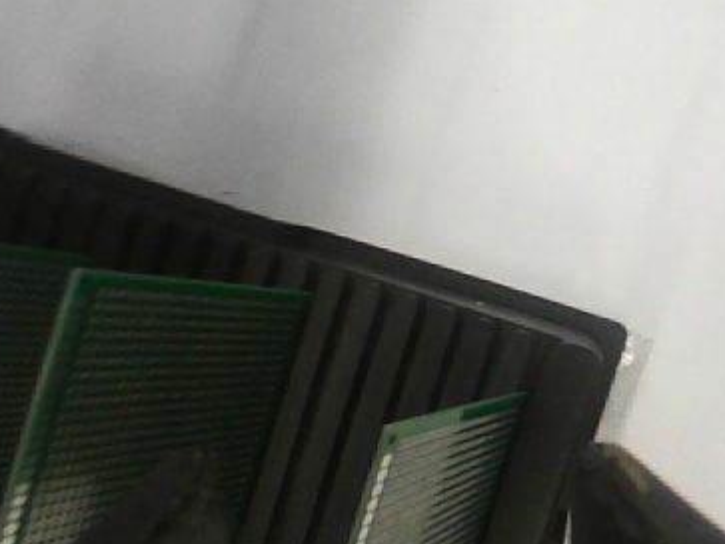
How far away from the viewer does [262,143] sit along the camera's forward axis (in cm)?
27.7

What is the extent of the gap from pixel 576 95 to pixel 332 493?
12.4 cm

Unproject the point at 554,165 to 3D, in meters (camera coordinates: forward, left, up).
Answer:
(0.264, -0.052, 0.029)

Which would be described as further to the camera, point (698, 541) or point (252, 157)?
point (252, 157)

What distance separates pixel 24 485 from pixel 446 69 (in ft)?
0.517

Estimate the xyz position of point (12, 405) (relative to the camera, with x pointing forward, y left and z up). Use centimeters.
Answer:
(23.5, 8.3, -3.2)

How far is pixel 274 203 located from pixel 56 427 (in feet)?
0.367

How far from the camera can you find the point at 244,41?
28.0cm

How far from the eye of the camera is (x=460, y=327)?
232 millimetres

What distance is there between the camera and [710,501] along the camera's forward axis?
251 millimetres

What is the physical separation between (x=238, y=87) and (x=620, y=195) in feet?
0.361

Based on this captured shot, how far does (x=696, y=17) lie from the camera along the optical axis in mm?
262

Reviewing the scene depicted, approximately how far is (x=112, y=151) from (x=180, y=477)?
0.619ft

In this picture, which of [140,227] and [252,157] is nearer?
[140,227]

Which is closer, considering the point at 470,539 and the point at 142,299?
the point at 142,299

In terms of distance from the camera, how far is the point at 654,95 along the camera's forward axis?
0.262 m

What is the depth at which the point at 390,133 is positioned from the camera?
0.272 meters

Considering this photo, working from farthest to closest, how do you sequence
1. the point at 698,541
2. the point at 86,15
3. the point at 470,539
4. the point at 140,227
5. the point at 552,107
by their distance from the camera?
the point at 86,15 > the point at 552,107 > the point at 140,227 > the point at 470,539 > the point at 698,541

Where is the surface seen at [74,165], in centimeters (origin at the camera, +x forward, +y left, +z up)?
(27.2, 7.9, 2.9)

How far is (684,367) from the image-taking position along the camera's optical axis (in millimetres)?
255

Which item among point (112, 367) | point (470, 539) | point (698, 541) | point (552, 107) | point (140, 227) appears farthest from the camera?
point (552, 107)

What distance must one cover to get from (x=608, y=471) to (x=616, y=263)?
0.523 ft

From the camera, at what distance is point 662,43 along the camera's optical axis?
0.263 meters
